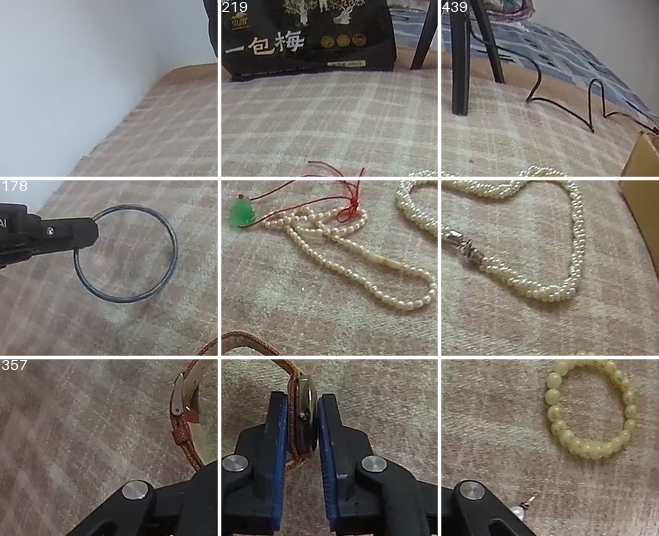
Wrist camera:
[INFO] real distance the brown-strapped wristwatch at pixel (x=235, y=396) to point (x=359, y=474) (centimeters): 9.1
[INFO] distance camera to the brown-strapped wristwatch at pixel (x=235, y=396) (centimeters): 13.9
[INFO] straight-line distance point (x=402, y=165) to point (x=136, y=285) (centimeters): 20.3
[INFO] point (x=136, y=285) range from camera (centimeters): 19.0
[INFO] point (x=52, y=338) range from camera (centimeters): 17.7
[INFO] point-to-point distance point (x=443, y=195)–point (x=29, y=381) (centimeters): 33.6
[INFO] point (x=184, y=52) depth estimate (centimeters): 50.0
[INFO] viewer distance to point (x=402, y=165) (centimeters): 22.2
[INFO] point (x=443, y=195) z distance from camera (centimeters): 20.0
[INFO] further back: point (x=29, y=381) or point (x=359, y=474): point (x=29, y=381)
